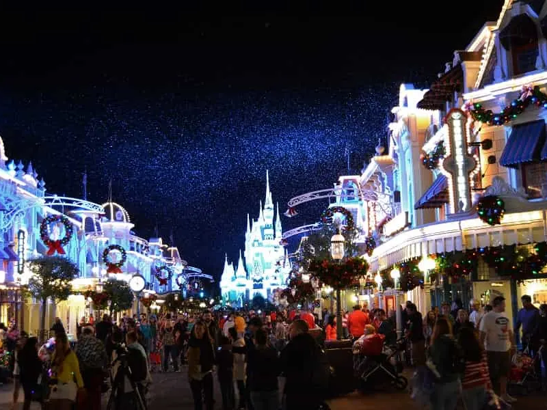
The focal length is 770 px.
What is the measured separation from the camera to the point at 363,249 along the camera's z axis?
48.2m

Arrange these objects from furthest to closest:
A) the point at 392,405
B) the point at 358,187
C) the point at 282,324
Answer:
1. the point at 358,187
2. the point at 282,324
3. the point at 392,405

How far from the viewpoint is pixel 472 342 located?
414 inches

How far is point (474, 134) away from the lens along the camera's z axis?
24.2m

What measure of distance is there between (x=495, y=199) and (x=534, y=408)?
860cm

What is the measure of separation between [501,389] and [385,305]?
29246 mm

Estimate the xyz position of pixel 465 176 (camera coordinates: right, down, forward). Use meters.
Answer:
(5.63, -0.83, 22.56)

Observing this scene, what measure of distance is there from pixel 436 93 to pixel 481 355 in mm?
18527

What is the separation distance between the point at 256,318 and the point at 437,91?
1551 centimetres

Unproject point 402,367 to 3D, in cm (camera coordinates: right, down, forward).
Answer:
(335, 423, 1998)

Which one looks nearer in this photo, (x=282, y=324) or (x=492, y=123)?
(x=492, y=123)

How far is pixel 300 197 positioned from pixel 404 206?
5243 mm

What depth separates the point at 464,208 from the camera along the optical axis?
22346mm

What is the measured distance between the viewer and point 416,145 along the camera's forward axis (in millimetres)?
32468

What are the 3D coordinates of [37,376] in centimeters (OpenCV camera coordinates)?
(-448, 326, 1463)

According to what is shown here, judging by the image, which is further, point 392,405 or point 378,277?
point 378,277

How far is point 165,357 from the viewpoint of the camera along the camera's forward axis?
91.6 ft

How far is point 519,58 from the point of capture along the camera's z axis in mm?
22477

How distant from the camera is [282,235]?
2237 inches

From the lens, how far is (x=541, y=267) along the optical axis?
21.0 meters

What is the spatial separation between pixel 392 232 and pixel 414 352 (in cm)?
2051

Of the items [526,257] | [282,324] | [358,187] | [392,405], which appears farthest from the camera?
[358,187]
